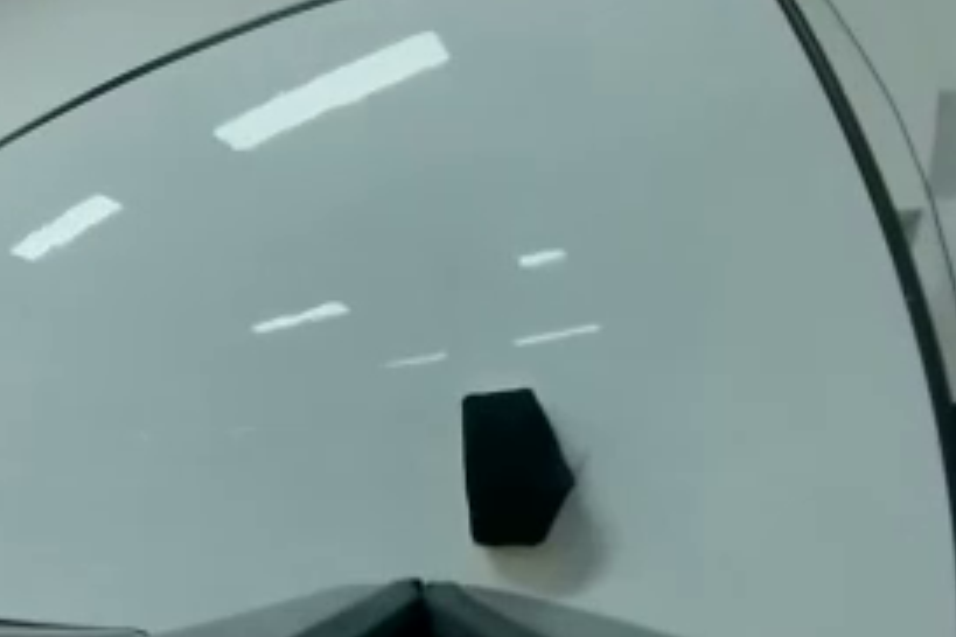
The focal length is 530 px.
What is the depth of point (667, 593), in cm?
33.7
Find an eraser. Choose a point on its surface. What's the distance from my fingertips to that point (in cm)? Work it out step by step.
Where the fingertips would meet: at (396, 570), depth ≈ 10.7 cm
Eraser: at (513, 470), depth ≈ 35.2 cm
Ahead = object depth − fingertip depth = 35.2 − 10.7 = 24.5 cm
Right of the fingertips ≈ 6.4 cm
Down from the fingertips ≈ 4.9 cm
Distance = √(ahead² + right² + down²) = √(24.5² + 6.4² + 4.9²) = 25.8 cm
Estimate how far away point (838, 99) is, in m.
0.39
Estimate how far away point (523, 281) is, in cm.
42.1
